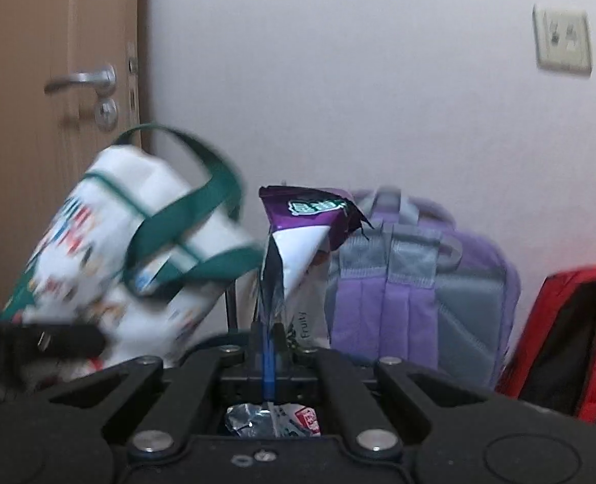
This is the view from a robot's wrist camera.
Which one is more in the foreground, the bag at <132, 263> or the spot at pixel <426, 81>? -> the bag at <132, 263>
Distance, the purple backpack at <423, 288> to the wooden door at <40, 110>? (Unit: centimeters) No need to be exact. -> 78 centimetres
Which is nearer to the camera, would you say: the purple backpack at <423, 288> or the wooden door at <40, 110>? -> the purple backpack
